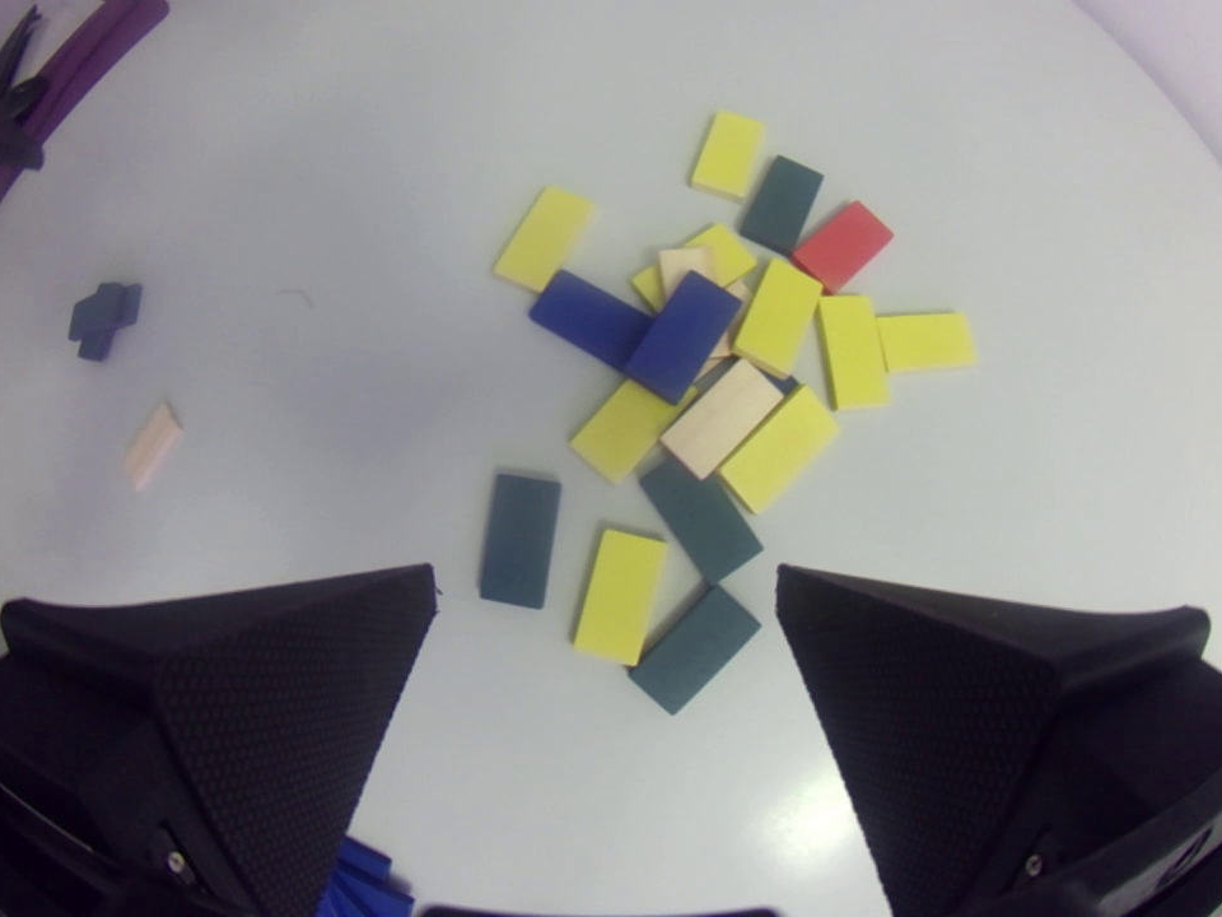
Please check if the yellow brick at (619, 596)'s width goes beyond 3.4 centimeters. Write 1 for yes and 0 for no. 0
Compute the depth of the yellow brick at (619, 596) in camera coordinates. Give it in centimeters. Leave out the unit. 18.1
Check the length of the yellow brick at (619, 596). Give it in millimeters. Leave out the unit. 42
